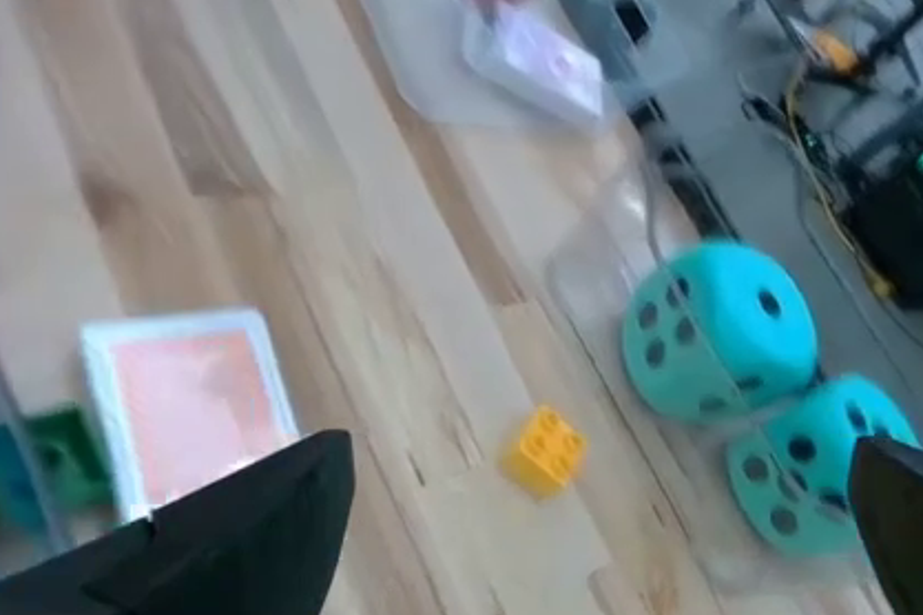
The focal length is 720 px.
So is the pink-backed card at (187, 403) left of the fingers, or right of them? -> Left
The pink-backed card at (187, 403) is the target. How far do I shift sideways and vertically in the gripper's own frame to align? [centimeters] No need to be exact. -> Left: 14 cm, down: 6 cm
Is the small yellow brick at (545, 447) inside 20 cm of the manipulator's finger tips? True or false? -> False
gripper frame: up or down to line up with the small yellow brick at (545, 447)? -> Down
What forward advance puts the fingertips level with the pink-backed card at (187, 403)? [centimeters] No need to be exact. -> 15 cm
